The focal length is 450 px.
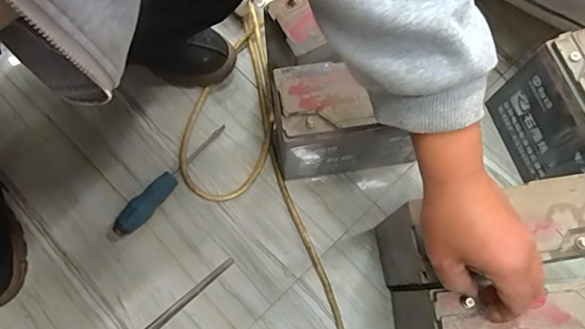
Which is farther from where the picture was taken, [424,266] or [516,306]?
[424,266]

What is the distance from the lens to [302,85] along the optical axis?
0.447m

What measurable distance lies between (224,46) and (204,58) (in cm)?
3.4

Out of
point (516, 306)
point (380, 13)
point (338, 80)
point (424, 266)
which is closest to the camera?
point (380, 13)

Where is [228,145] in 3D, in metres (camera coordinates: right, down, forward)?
(-0.087, -0.026, 0.605)

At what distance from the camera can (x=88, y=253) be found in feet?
1.852

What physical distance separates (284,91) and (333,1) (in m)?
0.177

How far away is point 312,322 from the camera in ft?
1.785

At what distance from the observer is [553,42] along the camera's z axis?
1.549 ft

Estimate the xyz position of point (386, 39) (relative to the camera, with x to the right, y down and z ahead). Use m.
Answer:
(0.061, -0.081, 0.290)

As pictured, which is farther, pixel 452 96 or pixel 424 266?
pixel 424 266

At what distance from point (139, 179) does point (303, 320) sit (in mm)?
277

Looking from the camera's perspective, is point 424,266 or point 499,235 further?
point 424,266

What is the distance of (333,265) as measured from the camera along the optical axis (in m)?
0.562

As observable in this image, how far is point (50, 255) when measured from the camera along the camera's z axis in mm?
563

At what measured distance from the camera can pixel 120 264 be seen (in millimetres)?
561

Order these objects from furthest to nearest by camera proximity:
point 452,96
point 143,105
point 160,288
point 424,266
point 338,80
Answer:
point 143,105 → point 160,288 → point 338,80 → point 424,266 → point 452,96

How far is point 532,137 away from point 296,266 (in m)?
0.330

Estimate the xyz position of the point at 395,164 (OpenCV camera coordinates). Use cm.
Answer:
(13.6, 0.0, 59.3)

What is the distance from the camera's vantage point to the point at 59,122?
2.003 ft

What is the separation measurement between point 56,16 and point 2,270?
449 mm

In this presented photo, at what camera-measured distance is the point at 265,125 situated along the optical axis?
60.6 cm

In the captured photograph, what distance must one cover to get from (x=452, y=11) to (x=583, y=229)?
10.41 inches
